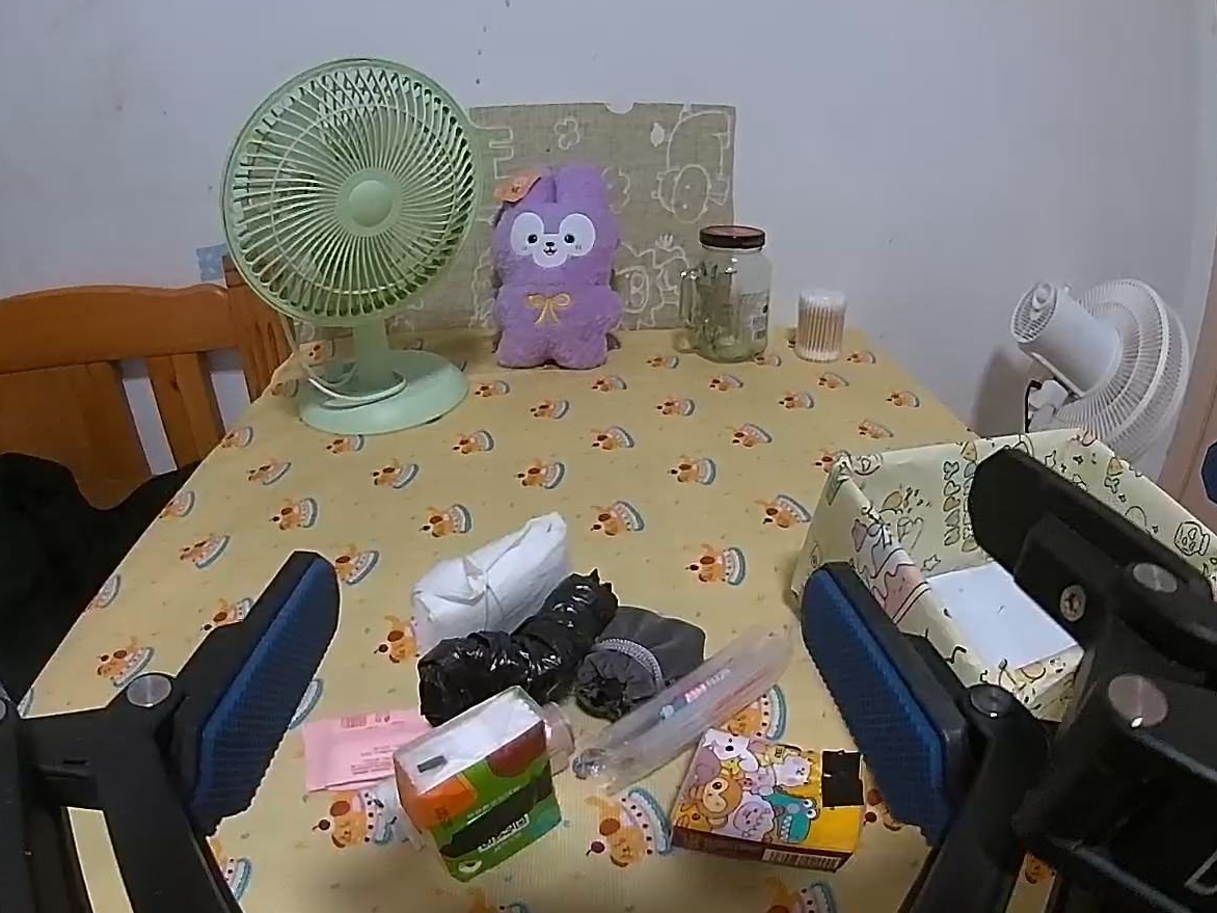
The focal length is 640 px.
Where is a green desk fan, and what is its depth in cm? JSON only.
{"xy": [351, 241], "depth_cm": 45.4}
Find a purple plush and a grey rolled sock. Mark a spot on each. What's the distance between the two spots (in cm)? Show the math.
Purple plush: at (553, 284), depth ~ 65.7 cm
Grey rolled sock: at (636, 654), depth ~ 26.5 cm
Gap across the image ~ 22.8 cm
Depth gap = 65.7 - 26.5 = 39.2 cm
Total distance = sqrt(gap across the image**2 + depth gap**2) = sqrt(22.8**2 + 39.2**2) = 45.3 cm
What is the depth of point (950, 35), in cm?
64.6
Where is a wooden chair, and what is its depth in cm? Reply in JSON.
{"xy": [72, 375], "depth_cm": 73.9}
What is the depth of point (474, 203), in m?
0.530
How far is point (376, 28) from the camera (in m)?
0.632
